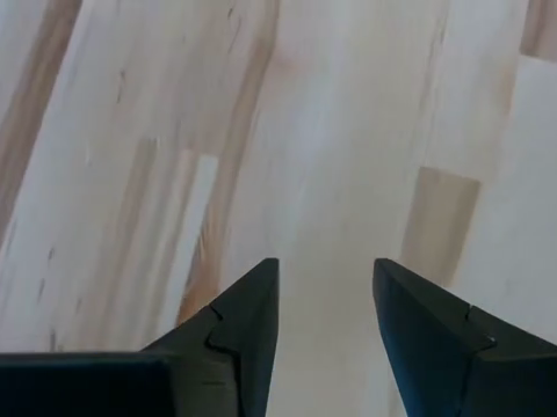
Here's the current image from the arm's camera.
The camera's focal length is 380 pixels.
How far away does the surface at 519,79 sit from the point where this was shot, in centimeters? 17.8
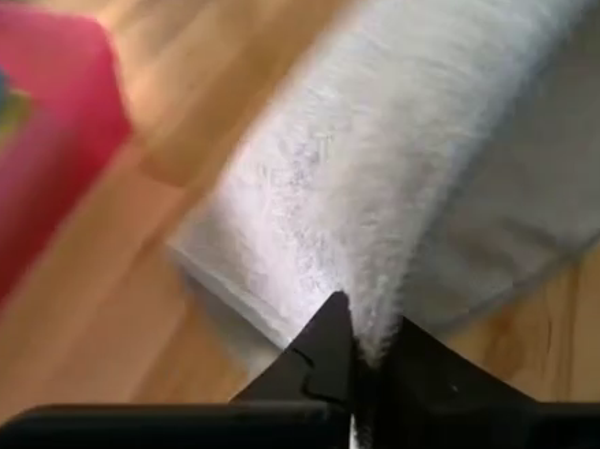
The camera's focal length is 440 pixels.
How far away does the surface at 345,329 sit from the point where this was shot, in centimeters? 8.2
